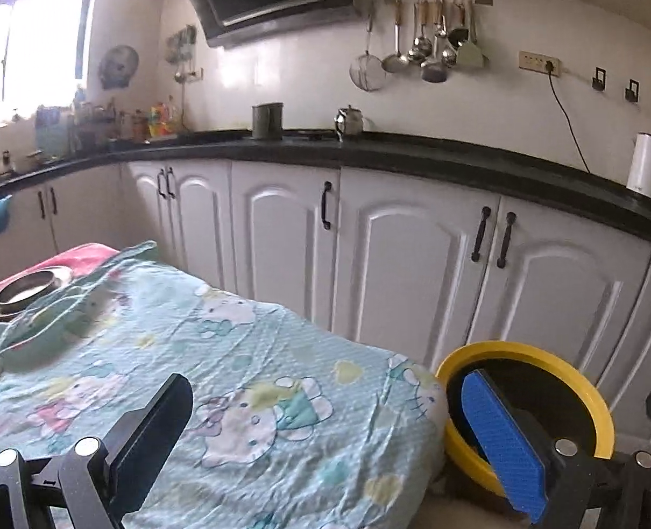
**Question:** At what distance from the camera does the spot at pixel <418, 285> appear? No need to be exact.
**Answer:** 80 cm

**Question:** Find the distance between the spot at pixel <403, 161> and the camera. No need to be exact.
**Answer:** 71 cm

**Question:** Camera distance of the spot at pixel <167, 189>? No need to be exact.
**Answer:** 122 cm

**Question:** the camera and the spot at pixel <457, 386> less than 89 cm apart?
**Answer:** yes

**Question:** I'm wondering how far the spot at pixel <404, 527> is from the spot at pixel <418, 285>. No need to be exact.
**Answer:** 66 cm

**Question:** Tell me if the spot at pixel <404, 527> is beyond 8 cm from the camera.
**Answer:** yes

